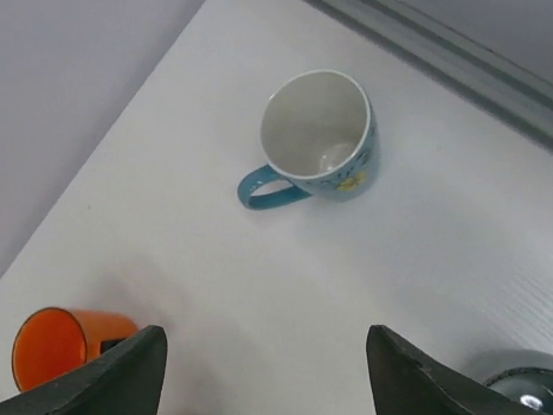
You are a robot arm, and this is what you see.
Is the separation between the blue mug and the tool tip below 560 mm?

yep

